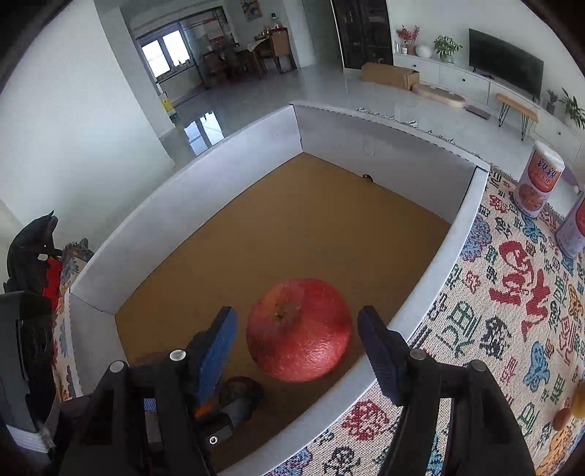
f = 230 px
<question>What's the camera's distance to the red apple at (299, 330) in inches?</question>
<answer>3.5</answer>
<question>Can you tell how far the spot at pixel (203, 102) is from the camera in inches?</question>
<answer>117.0</answer>
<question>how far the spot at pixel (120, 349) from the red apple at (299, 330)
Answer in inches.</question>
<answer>12.7</answer>
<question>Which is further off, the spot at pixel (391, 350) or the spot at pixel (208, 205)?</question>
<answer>spot at pixel (208, 205)</answer>
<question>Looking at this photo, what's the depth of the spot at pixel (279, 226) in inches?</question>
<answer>11.8</answer>
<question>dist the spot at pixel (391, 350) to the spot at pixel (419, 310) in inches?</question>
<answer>2.2</answer>
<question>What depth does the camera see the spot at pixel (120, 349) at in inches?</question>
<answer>9.4</answer>
